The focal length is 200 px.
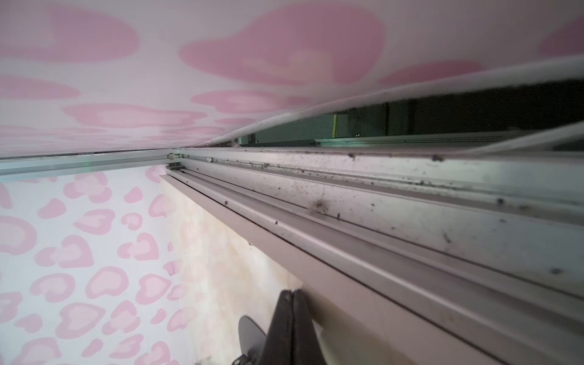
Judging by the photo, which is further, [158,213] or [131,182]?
[158,213]

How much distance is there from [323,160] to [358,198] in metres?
0.032

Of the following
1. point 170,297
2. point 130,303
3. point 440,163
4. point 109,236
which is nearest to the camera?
point 440,163

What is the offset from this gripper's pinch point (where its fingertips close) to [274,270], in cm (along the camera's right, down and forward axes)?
(-0.7, -0.7, 1.6)

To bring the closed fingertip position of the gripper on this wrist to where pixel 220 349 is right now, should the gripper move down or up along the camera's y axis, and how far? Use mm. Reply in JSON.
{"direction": "down", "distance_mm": 143}

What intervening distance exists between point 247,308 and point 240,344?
1.95 inches

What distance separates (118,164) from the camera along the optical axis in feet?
1.383

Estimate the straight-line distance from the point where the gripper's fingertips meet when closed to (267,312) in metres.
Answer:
0.041

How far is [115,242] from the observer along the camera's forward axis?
1.481ft

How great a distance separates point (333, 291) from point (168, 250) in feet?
1.819

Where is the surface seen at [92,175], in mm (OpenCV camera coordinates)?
(-402, -15, 415)

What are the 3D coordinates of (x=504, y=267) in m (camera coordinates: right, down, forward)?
(0.074, 0.027, 0.071)

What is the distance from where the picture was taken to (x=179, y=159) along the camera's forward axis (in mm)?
464

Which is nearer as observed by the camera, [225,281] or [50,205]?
[225,281]

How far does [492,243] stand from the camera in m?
0.072

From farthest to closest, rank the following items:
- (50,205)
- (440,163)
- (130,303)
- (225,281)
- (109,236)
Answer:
(130,303) > (109,236) > (50,205) > (225,281) > (440,163)

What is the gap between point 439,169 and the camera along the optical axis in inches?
3.20

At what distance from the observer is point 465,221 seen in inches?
3.06

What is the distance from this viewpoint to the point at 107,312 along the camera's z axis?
0.458m

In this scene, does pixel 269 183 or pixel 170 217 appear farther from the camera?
pixel 170 217

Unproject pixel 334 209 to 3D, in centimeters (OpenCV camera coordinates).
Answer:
(2.8, 1.6, 13.1)

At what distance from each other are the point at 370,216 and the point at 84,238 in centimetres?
56.6

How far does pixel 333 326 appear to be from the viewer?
0.264ft

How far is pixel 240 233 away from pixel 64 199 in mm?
476

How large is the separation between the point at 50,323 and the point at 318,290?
2.046 feet

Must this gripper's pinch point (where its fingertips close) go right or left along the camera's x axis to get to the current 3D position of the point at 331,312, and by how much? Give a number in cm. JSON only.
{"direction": "right", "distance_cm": 1.7}

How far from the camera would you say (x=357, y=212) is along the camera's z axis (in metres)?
0.117
